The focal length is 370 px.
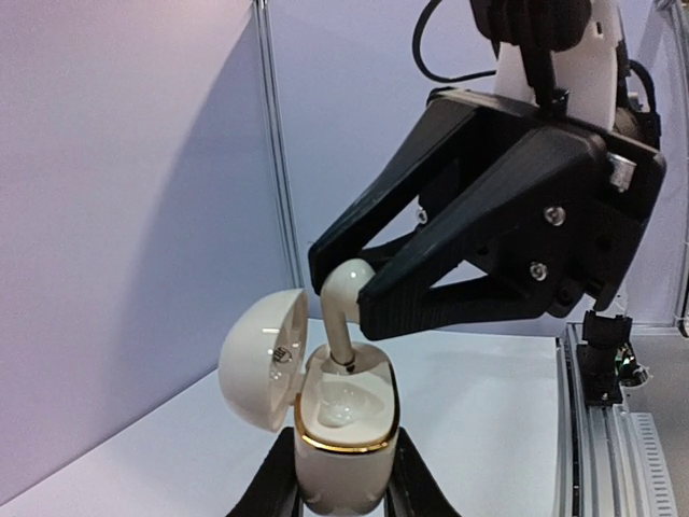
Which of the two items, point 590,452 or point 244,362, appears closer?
point 244,362

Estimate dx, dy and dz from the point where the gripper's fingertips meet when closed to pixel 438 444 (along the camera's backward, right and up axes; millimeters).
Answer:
(-385, 143, -229)

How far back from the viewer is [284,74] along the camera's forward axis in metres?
0.920

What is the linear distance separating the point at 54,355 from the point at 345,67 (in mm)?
882

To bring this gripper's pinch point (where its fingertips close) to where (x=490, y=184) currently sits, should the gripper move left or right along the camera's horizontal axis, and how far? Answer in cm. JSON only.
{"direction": "right", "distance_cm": 3.8}

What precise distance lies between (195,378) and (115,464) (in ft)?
0.963

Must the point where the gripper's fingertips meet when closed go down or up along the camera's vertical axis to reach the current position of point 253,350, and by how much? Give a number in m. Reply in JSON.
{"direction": "up", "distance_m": 0.031}

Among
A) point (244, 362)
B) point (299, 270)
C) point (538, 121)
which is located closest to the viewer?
point (244, 362)

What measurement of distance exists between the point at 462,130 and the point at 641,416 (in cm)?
60.1

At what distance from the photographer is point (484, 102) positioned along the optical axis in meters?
0.114

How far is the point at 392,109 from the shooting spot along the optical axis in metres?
0.816

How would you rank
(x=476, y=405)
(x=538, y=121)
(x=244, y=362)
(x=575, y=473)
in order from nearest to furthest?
(x=244, y=362), (x=538, y=121), (x=575, y=473), (x=476, y=405)

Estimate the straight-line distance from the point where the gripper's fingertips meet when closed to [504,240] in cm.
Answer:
8.1

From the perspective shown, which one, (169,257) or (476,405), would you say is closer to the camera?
(476,405)

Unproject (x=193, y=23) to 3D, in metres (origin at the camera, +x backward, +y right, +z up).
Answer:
(-0.687, -0.342, 0.531)

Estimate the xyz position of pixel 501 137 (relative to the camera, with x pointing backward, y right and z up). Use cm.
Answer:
(-11.2, 5.4, 3.9)

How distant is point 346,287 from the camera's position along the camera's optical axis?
91 mm

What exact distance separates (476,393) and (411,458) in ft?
1.926

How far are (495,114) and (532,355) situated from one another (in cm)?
69.1

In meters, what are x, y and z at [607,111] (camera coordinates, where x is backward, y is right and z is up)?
(-0.096, 0.091, 0.048)

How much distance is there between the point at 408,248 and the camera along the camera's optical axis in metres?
0.088

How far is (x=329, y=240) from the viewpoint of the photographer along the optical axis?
0.317ft

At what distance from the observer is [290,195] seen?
101.3 cm

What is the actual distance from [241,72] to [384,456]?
0.969m

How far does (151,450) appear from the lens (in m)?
0.502

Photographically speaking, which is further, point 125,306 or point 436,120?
point 125,306

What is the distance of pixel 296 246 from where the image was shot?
1045 millimetres
